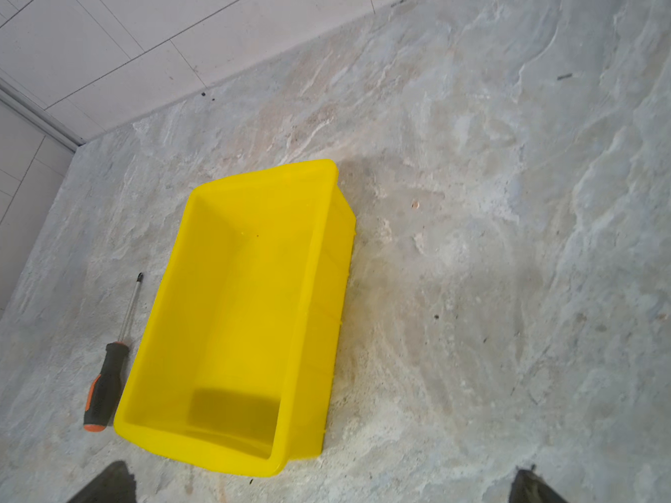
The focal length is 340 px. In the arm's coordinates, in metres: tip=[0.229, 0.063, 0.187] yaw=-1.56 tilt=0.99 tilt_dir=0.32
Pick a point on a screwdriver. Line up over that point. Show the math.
Screwdriver: at (106, 388)
Going straight down, the gripper lands at: (443, 469)
Offset right in the image ≈ -0.376 m
Offset up in the image ≈ 0.080 m
Image right, in the arm's axes = (cos(yaw), sin(yaw)) = (cos(-1.56), sin(-1.56)) = (0.011, -1.000)
Image up, in the arm's axes = (-sin(yaw), cos(yaw)) = (1.000, 0.011)
Move = offset right × image right + offset up × image up = -0.376 × (0.011, -1.000) + 0.080 × (1.000, 0.011) = (0.076, 0.377) m
Goal = tip + move = (0.229, 0.063) + (0.076, 0.377) = (0.305, 0.440) m
Length of the move = √(0.076² + 0.377²) = 0.385 m
Lined up before the move (within 0.02 m)? 0.385 ≥ 0.02, so no
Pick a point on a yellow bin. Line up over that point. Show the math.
Yellow bin: at (222, 406)
Going straight down, the gripper lands at: (443, 469)
Offset right in the image ≈ -0.211 m
Offset up in the image ≈ 0.053 m
Image right, in the arm's axes = (cos(yaw), sin(yaw)) = (cos(-1.56), sin(-1.56)) = (0.011, -1.000)
Image up, in the arm's axes = (-sin(yaw), cos(yaw)) = (1.000, 0.011)
Move = offset right × image right + offset up × image up = -0.211 × (0.011, -1.000) + 0.053 × (1.000, 0.011) = (0.051, 0.212) m
Goal = tip + move = (0.229, 0.063) + (0.051, 0.212) = (0.280, 0.275) m
Length of the move = √(0.051² + 0.212²) = 0.218 m
Lined up before the move (within 0.02 m)? 0.218 ≥ 0.02, so no
